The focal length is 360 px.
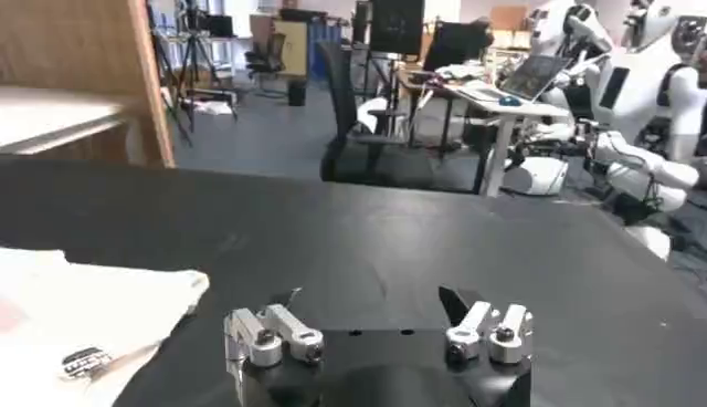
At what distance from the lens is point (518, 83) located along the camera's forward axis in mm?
1703

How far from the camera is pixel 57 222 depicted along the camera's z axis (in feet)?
1.497

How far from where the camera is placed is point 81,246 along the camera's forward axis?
41.5 cm

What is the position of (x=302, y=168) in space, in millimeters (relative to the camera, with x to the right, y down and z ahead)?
(-450, -333, 3040)

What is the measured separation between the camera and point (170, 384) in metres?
0.264

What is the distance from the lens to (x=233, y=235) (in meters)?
0.463

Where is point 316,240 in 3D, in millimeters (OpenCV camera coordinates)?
(-50, 41, 465)

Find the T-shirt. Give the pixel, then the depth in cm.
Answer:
(90, 315), 31.3 cm

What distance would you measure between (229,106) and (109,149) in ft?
11.463

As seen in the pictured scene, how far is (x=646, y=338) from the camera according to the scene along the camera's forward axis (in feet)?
1.116

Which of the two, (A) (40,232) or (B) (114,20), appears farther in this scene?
(B) (114,20)

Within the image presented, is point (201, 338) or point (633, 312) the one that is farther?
point (633, 312)

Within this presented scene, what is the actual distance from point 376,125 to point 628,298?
159.9 centimetres

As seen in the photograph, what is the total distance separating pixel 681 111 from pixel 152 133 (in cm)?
186.5

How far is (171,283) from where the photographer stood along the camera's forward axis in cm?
36.1

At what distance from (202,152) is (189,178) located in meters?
2.805

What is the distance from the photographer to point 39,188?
0.540 meters

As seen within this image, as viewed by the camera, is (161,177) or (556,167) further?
(556,167)
